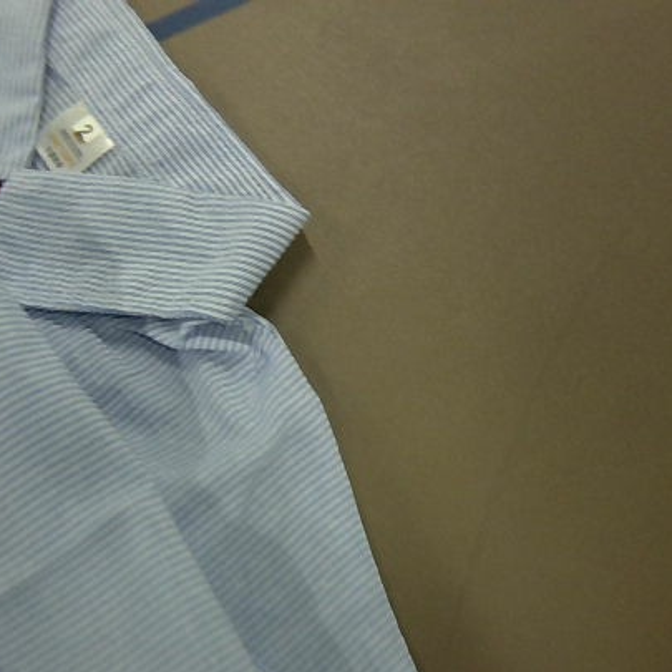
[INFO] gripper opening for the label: 0.9 inches.
